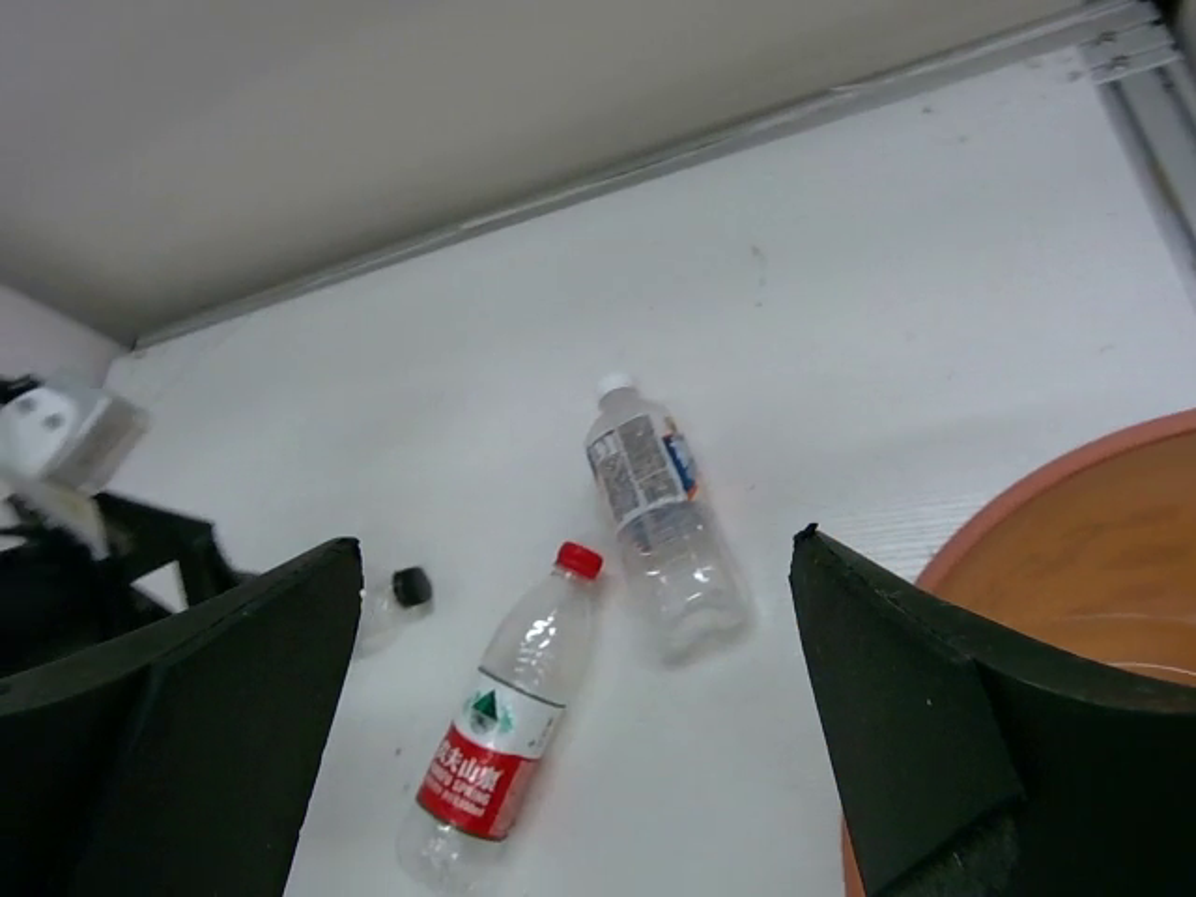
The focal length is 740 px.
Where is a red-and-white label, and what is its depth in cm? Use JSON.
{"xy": [492, 748], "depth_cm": 44.6}
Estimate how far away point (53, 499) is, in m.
0.29
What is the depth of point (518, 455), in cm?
61.1
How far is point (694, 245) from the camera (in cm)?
62.8
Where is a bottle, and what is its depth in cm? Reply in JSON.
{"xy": [458, 823], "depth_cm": 43.7}
